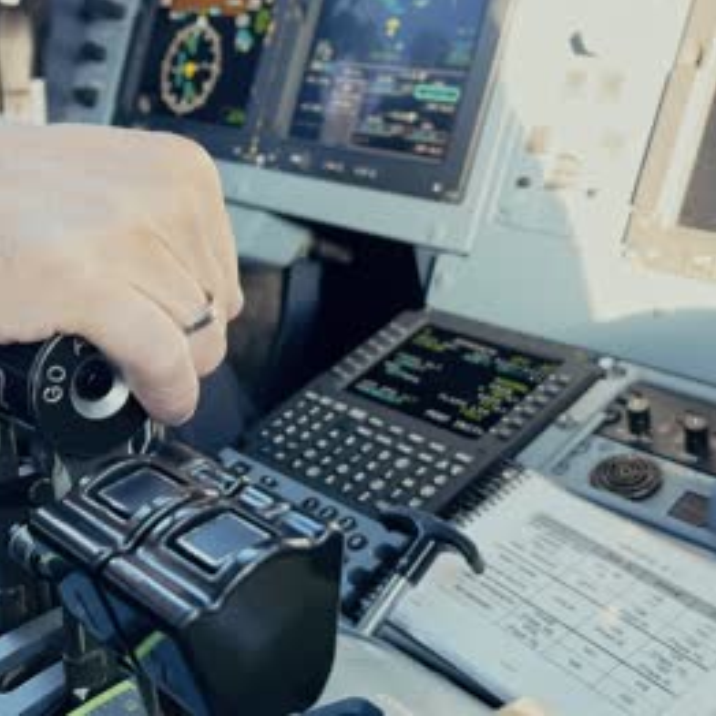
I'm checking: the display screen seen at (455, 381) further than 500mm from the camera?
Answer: Yes
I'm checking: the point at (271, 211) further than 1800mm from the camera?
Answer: No
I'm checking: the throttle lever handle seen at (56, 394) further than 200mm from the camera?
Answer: Yes
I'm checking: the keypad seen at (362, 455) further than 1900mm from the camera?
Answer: No
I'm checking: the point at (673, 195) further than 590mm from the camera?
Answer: Yes
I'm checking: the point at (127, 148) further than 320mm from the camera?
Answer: Yes
